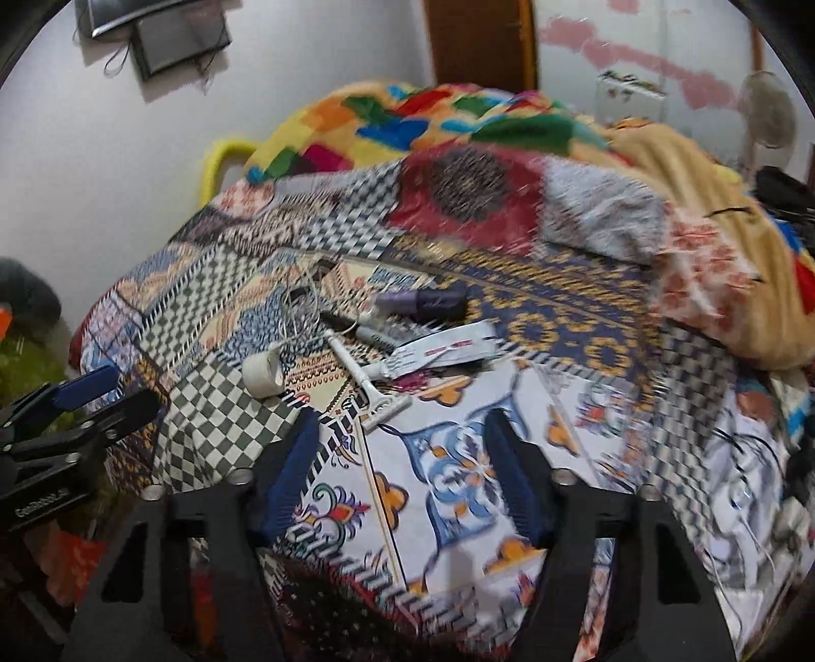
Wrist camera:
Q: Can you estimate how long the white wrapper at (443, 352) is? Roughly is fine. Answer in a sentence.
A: From one end to the other, the white wrapper at (443, 352) is roughly 0.09 m.
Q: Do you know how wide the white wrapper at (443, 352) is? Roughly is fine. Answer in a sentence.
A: To fit around the white wrapper at (443, 352), the fingers should spread 0.03 m.
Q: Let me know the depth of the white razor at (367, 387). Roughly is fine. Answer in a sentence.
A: From the lens, the white razor at (367, 387) is about 0.24 m away.
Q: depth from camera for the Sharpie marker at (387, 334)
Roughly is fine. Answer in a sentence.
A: The camera is separated from the Sharpie marker at (387, 334) by 0.27 m.
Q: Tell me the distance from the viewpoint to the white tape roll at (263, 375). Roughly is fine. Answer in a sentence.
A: The camera sees the white tape roll at (263, 375) at a depth of 0.24 m.
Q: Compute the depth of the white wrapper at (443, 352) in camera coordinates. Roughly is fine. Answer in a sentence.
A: Along the camera's viewing axis, the white wrapper at (443, 352) is 0.24 m out.
